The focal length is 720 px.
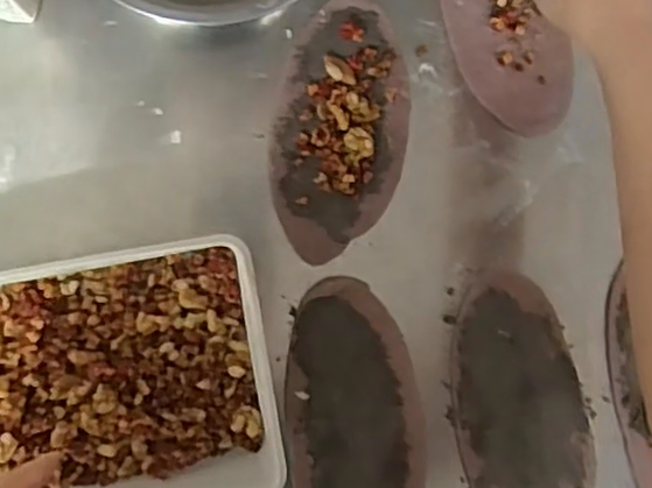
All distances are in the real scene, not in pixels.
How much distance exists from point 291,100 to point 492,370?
0.732ft

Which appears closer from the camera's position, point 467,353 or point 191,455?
point 191,455

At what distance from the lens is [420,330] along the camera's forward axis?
0.488 m

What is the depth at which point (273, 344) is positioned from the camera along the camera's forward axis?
473 mm

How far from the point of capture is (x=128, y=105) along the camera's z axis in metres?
0.451

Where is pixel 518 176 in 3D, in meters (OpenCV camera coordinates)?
(0.130, -0.047, 0.490)

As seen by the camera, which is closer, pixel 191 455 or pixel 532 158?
pixel 191 455

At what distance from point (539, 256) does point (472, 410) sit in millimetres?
113

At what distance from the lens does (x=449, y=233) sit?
19.31 inches

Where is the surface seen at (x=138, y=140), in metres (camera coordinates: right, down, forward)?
(-0.119, -0.067, 0.455)

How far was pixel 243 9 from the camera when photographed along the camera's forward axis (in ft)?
1.323

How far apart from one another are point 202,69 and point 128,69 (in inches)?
1.81

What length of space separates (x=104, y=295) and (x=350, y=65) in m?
0.210

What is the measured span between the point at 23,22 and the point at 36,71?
0.030 meters

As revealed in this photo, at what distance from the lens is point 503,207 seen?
49.3 cm

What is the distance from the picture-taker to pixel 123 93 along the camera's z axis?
0.449 meters

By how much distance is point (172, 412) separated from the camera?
441mm

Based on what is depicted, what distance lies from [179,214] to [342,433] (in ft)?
0.576

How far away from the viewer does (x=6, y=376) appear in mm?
430

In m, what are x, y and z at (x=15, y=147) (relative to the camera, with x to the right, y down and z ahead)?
(-0.193, -0.061, 0.443)
